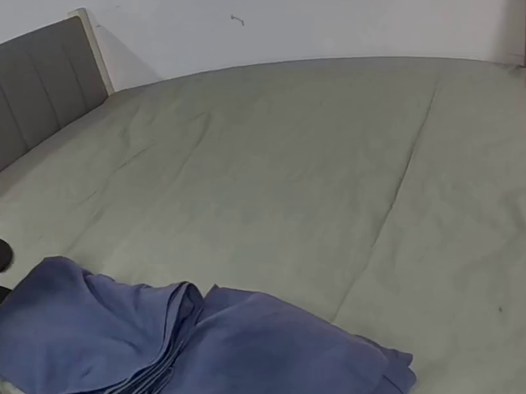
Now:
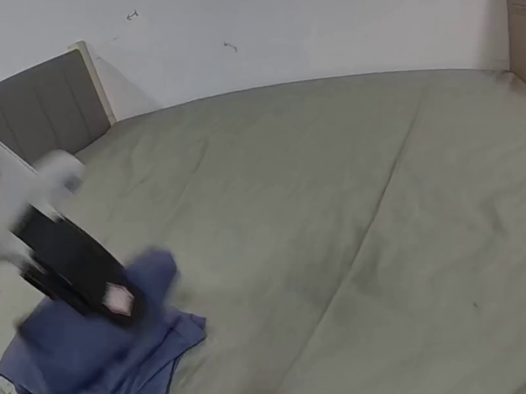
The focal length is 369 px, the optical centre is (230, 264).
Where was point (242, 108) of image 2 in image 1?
[247, 84]
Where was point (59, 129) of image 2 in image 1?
[54, 97]
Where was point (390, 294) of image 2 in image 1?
[410, 290]
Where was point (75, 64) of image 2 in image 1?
[74, 30]
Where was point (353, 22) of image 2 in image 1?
[366, 4]
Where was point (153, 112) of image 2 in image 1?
[153, 84]
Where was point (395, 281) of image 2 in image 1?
[415, 276]
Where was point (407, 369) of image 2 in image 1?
[429, 376]
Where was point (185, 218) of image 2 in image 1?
[184, 195]
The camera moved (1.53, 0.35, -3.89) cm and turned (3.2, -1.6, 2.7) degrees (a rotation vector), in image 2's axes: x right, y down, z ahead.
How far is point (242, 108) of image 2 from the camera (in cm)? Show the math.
In image 1: (247, 84)
Lens distortion: too large to triangulate
Estimated depth: about 100.4 cm
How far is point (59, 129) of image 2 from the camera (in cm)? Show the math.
In image 1: (54, 97)
Lens distortion: too large to triangulate
Estimated depth: about 118.2 cm
